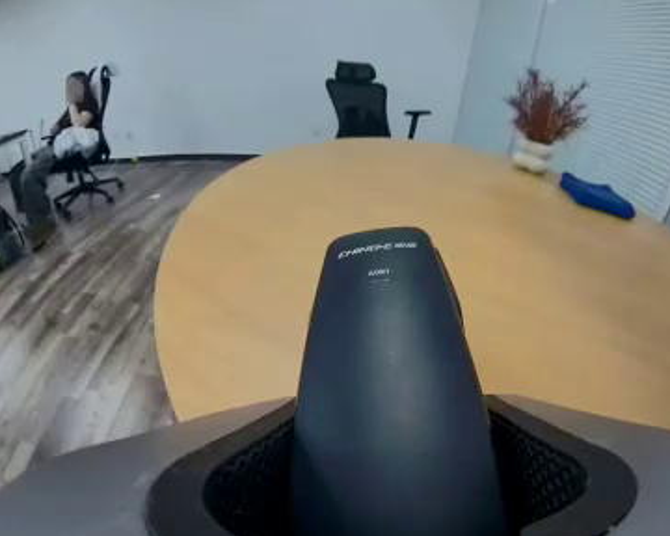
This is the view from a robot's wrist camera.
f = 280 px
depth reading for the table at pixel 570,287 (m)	0.20
